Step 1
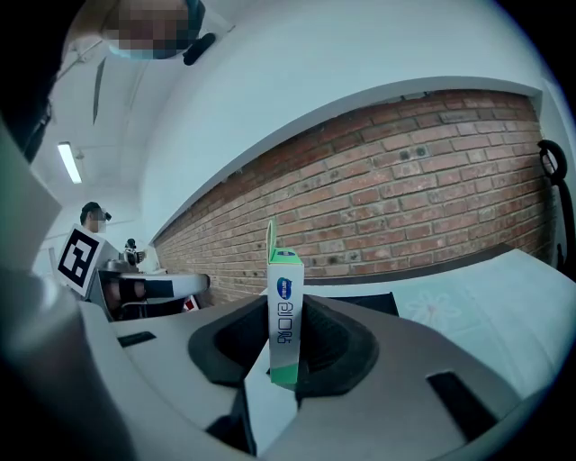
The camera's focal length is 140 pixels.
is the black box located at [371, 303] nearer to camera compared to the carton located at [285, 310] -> no
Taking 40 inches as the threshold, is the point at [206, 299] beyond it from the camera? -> yes
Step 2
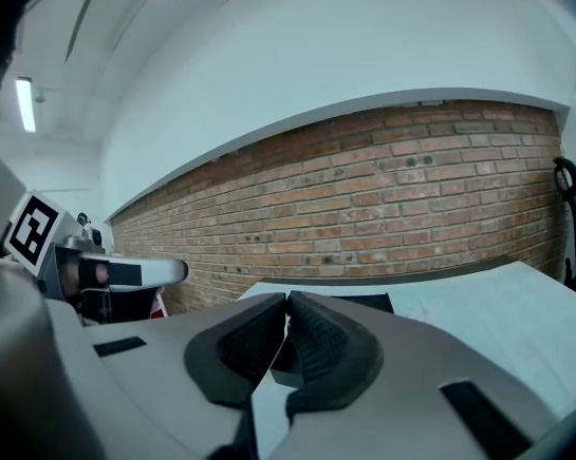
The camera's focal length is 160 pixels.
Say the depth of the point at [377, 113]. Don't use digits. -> nineteen inches
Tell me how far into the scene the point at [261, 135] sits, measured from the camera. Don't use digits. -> twenty-four inches
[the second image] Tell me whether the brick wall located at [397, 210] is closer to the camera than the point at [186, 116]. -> yes
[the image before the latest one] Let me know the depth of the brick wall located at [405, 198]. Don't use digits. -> sixteen inches
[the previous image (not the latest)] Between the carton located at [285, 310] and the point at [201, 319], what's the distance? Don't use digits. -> two inches
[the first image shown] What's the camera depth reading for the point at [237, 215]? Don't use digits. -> thirty-two inches
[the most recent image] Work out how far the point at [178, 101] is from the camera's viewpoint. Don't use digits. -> twenty-eight inches
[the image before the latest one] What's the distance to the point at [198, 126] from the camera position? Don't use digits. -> twenty-seven inches
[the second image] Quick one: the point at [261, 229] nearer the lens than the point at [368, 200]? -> no
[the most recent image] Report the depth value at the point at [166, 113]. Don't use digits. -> thirty inches
